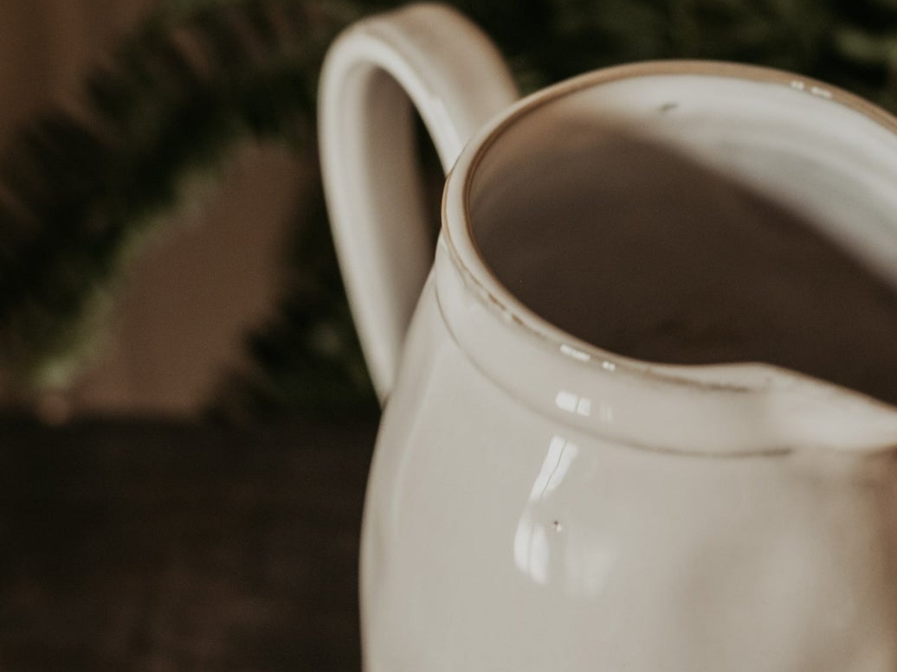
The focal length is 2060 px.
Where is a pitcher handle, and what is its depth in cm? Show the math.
Location: (390, 158)
Endpoints: (378, 394), (423, 4)
Size in the image = √((423 − 378)² + (394 − 4)²) = 393 px
Actual size ≈ 7.3 cm
Depth = focal length × actual size / size in the image = 2060 × 7.3 / 393 = 38.3 cm
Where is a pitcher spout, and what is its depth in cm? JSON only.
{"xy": [879, 415], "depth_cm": 29.1}
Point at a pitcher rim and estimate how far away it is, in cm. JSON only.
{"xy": [722, 370], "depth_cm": 29.4}
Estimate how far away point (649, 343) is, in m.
0.409
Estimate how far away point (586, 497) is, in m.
0.302
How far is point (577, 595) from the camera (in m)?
0.305
